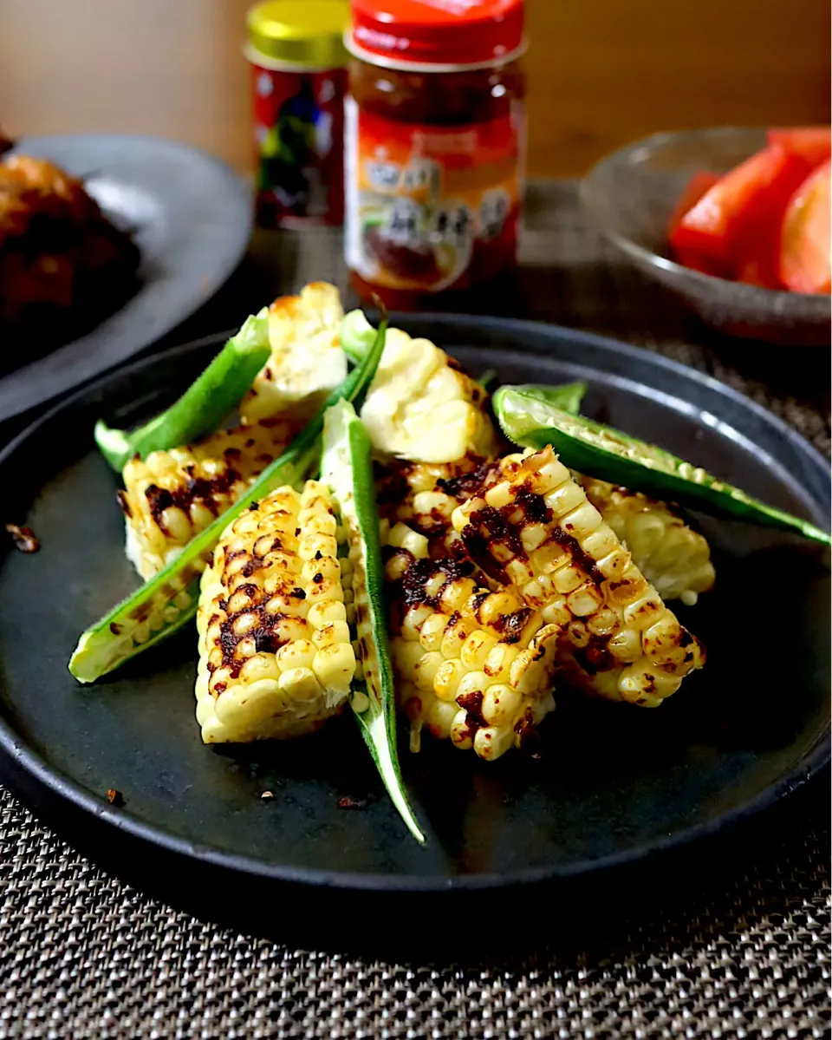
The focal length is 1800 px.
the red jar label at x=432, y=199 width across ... 5.7 cm
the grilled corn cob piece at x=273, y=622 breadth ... 3.6 cm
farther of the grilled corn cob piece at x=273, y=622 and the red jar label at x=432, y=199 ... the red jar label
